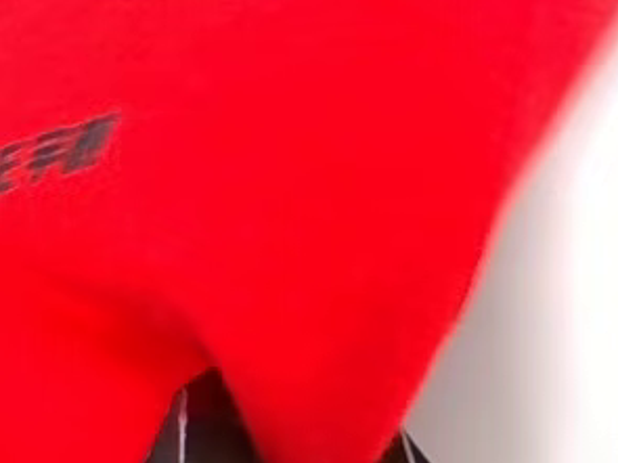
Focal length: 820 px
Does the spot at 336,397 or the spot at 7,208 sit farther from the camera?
The spot at 7,208.

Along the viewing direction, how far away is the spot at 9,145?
11.9 cm.

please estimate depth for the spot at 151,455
6.8 cm.

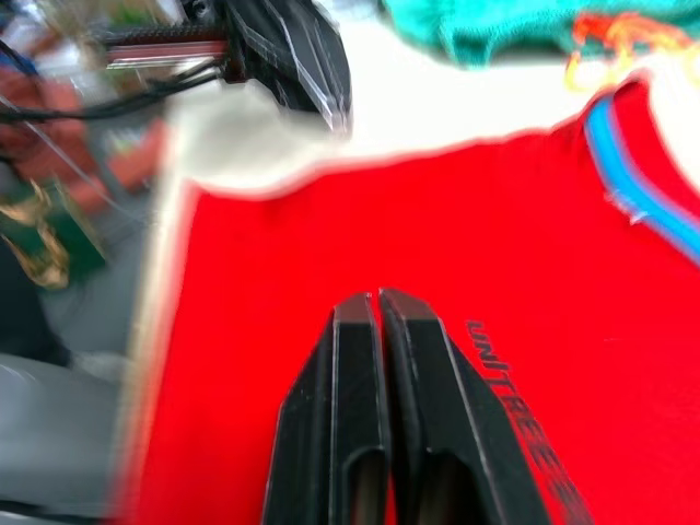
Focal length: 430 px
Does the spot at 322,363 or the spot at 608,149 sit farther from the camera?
The spot at 608,149.

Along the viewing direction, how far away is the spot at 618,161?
19.4 cm.

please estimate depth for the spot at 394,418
6.4 cm.

